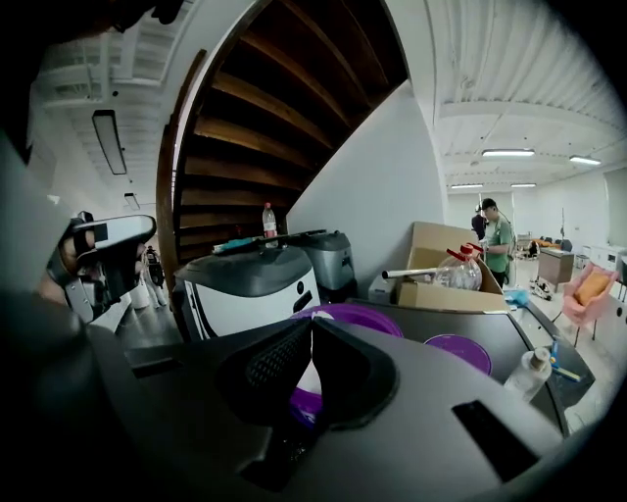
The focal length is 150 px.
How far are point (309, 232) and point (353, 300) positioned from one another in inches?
29.01

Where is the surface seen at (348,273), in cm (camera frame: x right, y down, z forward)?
(28.4, 21.9, 119.5)

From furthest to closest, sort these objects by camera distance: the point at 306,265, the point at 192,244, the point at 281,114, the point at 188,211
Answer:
1. the point at 192,244
2. the point at 188,211
3. the point at 281,114
4. the point at 306,265

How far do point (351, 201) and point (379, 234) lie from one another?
1.380ft

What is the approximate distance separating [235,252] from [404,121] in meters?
1.65

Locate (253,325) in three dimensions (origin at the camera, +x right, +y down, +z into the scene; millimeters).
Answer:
(-190, 246, 414)

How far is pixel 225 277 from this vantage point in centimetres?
41.6

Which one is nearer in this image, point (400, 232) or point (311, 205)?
point (400, 232)

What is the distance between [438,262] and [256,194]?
5.578 ft

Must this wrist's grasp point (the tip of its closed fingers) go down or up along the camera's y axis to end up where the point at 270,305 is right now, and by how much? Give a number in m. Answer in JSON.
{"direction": "down", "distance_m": 0.134}

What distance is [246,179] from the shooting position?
1074mm

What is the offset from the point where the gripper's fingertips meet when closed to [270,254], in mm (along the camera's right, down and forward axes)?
(-145, -25, 403)

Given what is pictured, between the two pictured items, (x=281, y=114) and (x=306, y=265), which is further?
(x=281, y=114)

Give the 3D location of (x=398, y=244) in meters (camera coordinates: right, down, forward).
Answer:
(0.765, -0.017, 1.240)

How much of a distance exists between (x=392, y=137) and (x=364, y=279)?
138.4 cm

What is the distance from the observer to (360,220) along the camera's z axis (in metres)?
1.39

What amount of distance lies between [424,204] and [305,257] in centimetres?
112.7

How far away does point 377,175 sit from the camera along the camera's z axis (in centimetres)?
120.6

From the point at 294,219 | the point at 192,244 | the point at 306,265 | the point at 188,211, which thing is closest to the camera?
the point at 306,265

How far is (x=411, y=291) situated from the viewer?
58.6 cm

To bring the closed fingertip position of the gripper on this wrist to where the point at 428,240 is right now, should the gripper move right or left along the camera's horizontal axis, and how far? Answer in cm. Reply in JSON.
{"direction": "right", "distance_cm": 90.3}

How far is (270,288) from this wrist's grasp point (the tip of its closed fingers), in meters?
0.38

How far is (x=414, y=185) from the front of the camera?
1.07m

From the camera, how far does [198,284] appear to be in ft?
1.40

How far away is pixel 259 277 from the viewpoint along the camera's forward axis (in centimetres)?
43.8

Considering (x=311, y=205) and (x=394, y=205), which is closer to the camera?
(x=394, y=205)

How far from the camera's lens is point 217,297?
408 millimetres
